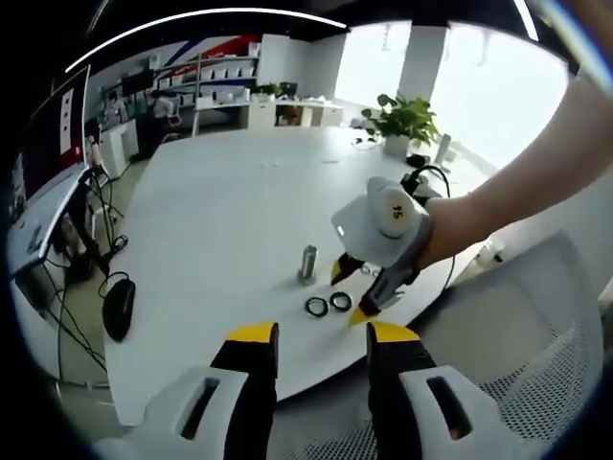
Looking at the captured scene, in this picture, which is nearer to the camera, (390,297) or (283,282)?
(390,297)

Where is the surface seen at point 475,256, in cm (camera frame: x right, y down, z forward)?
(42.5, 6.1, 43.1)

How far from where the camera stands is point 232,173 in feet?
1.81

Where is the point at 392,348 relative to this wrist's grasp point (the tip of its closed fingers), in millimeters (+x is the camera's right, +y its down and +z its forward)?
(35, 1, -48)

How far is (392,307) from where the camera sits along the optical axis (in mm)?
296

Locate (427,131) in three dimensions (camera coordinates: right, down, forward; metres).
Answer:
(0.559, -0.528, 0.845)

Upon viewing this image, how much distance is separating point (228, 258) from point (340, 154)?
0.65m

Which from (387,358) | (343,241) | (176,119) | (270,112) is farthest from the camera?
(176,119)

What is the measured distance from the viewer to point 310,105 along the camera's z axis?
9.264 ft

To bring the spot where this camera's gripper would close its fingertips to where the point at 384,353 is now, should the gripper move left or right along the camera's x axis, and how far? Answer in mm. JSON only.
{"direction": "right", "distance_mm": 31}

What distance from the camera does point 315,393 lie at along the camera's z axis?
18.8cm

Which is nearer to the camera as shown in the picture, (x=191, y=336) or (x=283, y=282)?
(x=191, y=336)

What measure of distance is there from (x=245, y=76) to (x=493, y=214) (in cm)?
514.9

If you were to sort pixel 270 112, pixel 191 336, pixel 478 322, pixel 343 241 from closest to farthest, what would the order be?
pixel 343 241 → pixel 191 336 → pixel 478 322 → pixel 270 112

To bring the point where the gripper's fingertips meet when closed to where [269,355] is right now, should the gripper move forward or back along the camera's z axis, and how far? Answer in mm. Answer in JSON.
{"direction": "back", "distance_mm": 49}

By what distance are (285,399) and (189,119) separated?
4.97m

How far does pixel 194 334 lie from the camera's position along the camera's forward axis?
0.21 meters

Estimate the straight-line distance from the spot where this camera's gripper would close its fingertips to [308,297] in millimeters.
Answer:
174

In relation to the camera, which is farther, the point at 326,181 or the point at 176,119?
the point at 176,119

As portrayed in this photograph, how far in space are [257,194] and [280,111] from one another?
362.7 cm

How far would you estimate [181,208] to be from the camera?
400 mm

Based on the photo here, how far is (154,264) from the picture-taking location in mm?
275

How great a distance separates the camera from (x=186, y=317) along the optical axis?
8.89 inches

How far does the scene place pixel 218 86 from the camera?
3.26 meters

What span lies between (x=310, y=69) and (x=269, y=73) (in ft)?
3.21

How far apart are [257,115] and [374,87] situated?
2088 mm

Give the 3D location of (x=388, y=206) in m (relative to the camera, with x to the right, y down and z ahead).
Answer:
(0.048, -0.019, 0.137)
